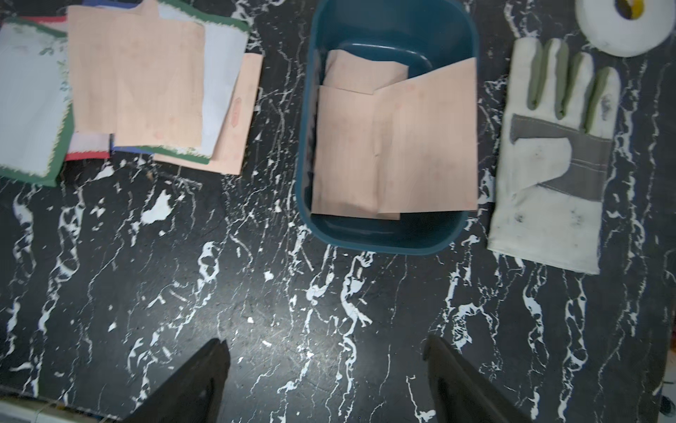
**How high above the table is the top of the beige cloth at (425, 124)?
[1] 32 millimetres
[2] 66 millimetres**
[2] 66 millimetres

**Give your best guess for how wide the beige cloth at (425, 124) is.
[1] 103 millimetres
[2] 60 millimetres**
[1] 103 millimetres

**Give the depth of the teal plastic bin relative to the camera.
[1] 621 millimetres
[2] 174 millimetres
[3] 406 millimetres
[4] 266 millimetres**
[4] 266 millimetres

